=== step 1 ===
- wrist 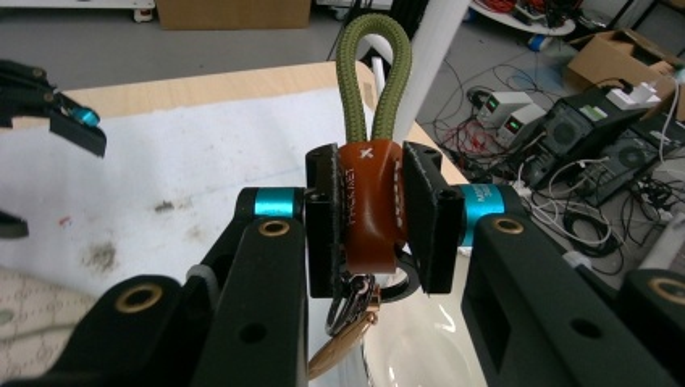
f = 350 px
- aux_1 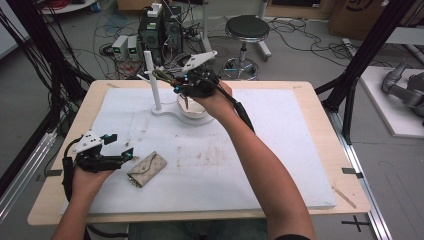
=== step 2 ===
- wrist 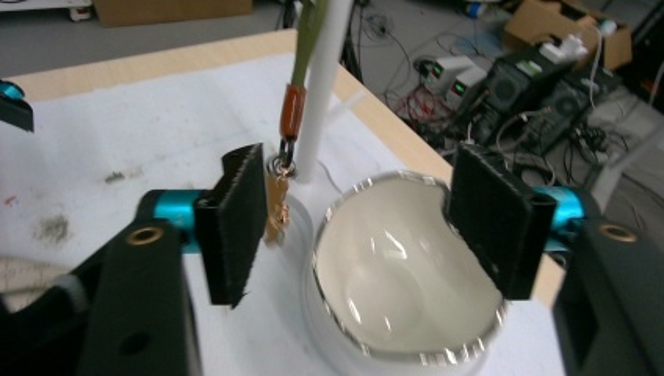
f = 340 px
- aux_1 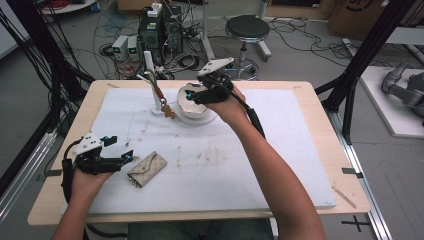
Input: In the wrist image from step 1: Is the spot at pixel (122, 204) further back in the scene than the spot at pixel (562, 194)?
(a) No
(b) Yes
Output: a
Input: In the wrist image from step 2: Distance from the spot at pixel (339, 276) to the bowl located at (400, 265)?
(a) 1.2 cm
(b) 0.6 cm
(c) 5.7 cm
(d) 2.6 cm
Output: c
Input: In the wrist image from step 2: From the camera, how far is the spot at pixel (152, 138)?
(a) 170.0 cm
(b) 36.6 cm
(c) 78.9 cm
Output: b
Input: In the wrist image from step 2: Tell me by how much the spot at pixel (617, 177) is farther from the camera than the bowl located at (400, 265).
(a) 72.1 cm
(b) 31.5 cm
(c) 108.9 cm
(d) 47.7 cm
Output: c
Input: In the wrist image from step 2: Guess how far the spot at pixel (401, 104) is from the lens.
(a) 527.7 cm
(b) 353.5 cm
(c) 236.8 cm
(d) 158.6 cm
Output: d
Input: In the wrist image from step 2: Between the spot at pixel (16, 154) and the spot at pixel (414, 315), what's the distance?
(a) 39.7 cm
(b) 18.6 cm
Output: a
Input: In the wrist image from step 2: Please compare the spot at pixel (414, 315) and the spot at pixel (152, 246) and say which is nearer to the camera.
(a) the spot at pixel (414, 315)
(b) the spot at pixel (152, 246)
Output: b
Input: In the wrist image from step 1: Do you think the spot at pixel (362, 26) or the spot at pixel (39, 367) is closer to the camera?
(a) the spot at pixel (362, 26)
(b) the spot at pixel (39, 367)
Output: a
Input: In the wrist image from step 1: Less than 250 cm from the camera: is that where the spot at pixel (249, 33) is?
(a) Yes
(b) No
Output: a
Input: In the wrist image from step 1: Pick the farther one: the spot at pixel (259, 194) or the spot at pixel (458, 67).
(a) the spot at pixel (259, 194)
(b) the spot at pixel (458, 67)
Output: b
